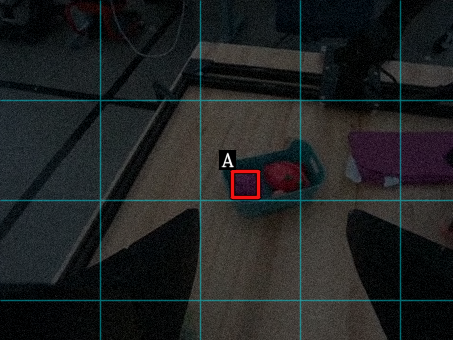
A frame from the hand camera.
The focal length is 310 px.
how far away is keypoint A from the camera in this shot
19.0 inches
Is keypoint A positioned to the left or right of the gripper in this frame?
left
